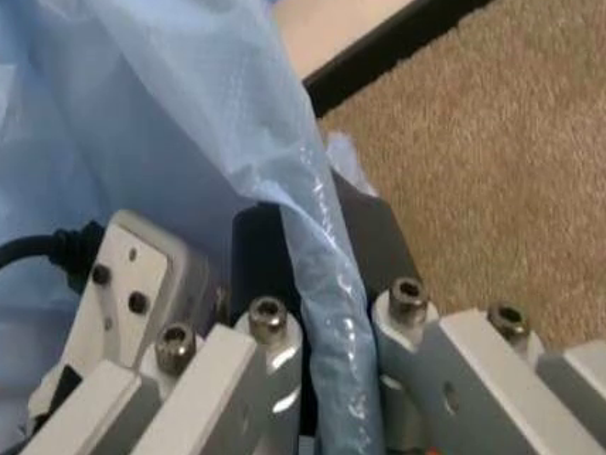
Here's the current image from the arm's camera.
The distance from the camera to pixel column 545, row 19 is 47.2 cm.
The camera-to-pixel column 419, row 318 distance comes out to 9.2 cm.
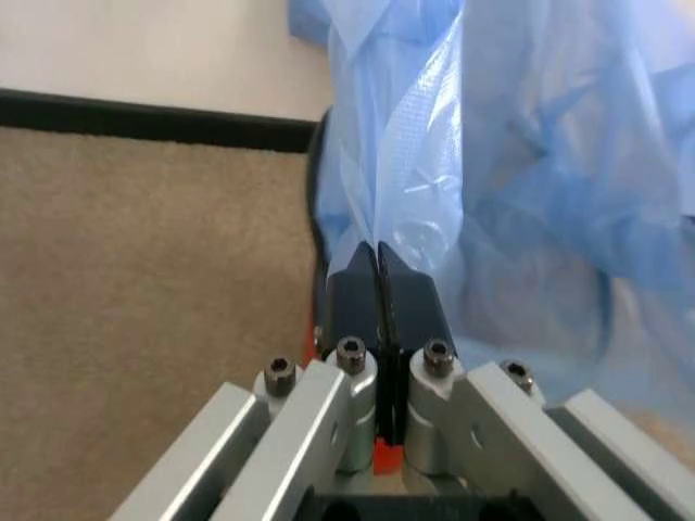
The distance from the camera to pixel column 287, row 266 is 51.6 cm.
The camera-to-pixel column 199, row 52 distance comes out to 47.9 cm.
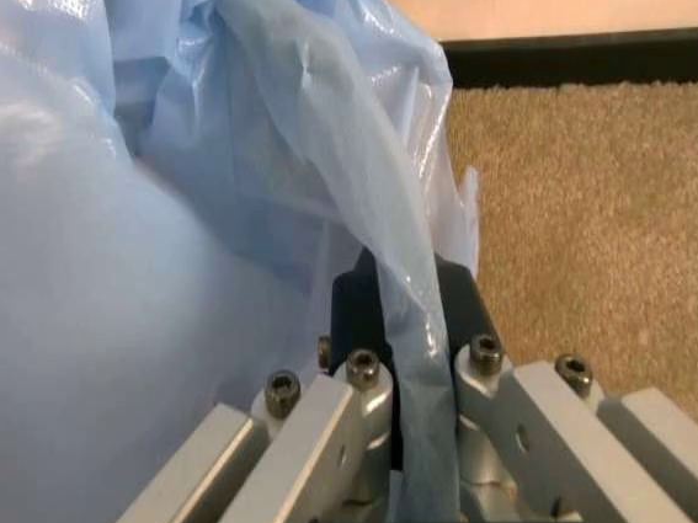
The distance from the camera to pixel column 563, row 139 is 41.9 cm.
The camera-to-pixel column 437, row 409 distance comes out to 9.1 cm.
